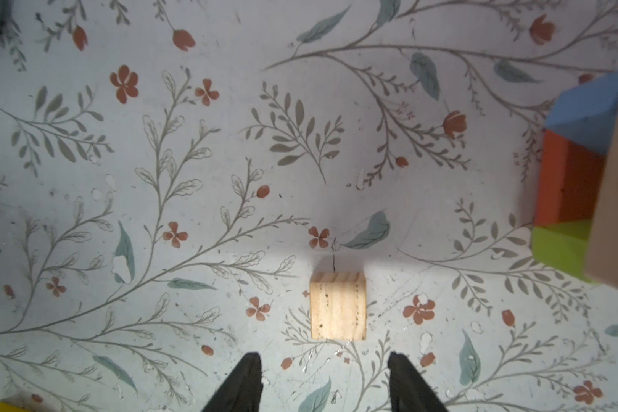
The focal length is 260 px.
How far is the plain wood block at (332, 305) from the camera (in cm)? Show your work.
True size ≈ 2.9 cm
Opposite edges: (310, 306), (366, 305)
Size in pixels = sqrt((366 - 310)^2 + (306 - 305)^2) = 56 px
Distance = focal length * true size / size in pixels = 260 * 2.9 / 56 = 13.5 cm
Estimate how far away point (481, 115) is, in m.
0.13
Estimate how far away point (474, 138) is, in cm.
12.9
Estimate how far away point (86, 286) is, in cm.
15.7
